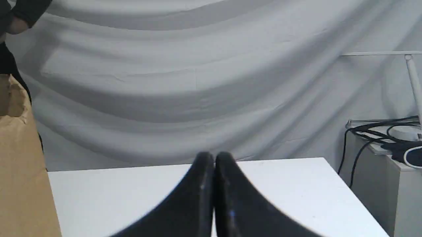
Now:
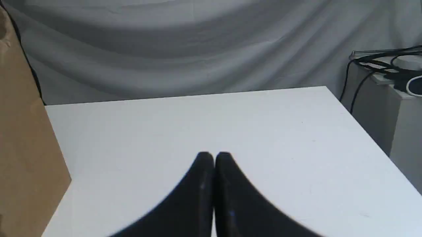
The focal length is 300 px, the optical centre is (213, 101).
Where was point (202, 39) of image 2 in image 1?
[203, 106]
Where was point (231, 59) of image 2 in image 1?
[231, 125]
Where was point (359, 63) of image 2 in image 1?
[356, 132]
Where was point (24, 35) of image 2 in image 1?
[34, 100]
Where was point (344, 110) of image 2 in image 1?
[342, 183]
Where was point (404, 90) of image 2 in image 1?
[402, 161]
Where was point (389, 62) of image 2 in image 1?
[385, 131]
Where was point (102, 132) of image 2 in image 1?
[99, 202]
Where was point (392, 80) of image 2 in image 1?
[389, 151]
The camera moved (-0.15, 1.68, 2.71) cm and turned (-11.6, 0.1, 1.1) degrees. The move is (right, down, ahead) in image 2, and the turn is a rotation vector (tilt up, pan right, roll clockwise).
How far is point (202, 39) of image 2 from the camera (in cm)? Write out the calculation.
Match in image 1: (203, 106)
Lens distortion: small
Without the rotation = (203, 106) rotated by (11.6, -0.1, -1.1) degrees = (202, 45)
Shift in y = 45 − 39 = 6 px, too small to triangulate
Estimated depth ≈ 118.1 cm
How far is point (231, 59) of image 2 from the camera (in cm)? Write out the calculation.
Match in image 1: (231, 125)
Lens distortion: small
Without the rotation = (231, 125) rotated by (11.6, -0.1, -1.1) degrees = (230, 64)
Shift in y = 64 − 59 = 5 px, too small to triangulate
Estimated depth ≈ 123.5 cm
